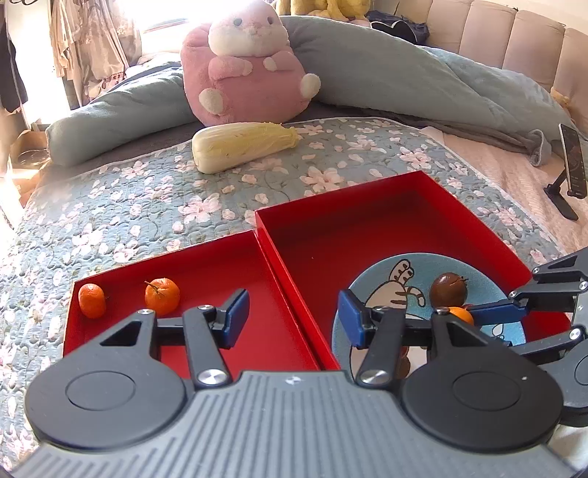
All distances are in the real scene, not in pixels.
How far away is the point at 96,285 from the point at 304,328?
0.24 metres

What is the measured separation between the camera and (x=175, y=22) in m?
1.57

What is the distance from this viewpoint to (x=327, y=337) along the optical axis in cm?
24.4

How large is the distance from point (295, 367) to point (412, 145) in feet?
1.60

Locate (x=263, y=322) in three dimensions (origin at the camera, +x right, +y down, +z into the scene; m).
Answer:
(-0.031, 0.089, 0.259)

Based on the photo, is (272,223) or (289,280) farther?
(272,223)

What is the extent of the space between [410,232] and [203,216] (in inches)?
11.36

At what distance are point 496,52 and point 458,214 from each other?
142.4cm

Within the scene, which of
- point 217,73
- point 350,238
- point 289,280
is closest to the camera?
point 289,280

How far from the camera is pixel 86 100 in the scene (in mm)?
1427

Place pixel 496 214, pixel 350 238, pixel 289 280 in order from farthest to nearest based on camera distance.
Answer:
pixel 496 214
pixel 350 238
pixel 289 280

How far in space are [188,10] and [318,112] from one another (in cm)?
197.5

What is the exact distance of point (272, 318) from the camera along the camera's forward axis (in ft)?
0.86

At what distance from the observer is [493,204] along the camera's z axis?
1.270ft

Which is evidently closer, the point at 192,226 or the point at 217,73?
the point at 192,226

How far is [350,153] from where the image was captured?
0.51m

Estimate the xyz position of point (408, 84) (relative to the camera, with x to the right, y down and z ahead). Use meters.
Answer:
(0.307, -0.397, 0.621)

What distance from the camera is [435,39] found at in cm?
125.9

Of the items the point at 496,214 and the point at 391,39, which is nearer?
the point at 496,214

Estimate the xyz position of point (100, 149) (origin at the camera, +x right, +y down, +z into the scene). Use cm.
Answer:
(-51.3, -21.6, 56.8)

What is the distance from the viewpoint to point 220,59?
1.673 ft

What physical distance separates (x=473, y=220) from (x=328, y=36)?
65.4 cm

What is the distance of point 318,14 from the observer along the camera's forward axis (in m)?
1.24
